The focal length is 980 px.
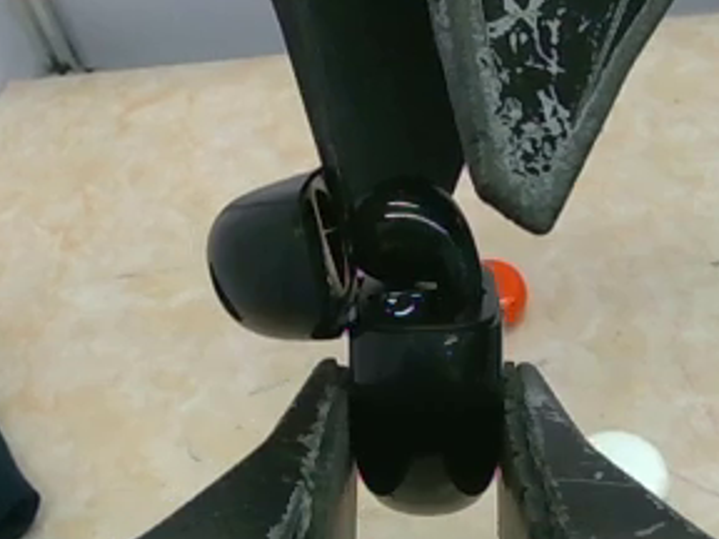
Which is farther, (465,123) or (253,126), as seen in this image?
(253,126)

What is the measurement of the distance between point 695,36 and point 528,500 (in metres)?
0.681

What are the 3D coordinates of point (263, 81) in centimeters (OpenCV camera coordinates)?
(-7.9, -15.6, 81.6)

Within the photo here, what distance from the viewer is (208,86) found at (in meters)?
0.831

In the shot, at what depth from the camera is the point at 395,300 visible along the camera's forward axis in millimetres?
129

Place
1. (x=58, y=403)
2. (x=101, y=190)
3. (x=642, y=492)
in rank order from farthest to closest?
(x=101, y=190)
(x=58, y=403)
(x=642, y=492)

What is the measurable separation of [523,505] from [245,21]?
33.55 inches

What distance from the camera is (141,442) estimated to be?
1.787ft

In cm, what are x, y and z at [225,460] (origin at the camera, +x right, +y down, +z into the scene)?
(-7.0, 10.0, 52.0)

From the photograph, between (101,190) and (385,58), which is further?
(101,190)

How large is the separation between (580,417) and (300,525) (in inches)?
16.29

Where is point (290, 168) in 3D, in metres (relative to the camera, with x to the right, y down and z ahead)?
(-0.049, -0.073, 0.710)

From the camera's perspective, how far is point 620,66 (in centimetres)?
12.4

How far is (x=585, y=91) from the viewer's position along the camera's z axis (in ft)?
0.402

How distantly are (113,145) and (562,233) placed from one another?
390 mm

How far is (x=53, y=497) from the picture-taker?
53.1 cm

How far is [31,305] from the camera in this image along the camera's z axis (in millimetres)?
663

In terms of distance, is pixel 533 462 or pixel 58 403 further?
pixel 58 403

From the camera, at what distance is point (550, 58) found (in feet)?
0.395

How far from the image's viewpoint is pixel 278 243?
0.128m

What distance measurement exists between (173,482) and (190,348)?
0.324 ft

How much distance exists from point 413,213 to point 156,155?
66.1cm

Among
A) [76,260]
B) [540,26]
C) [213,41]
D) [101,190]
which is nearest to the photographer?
[540,26]
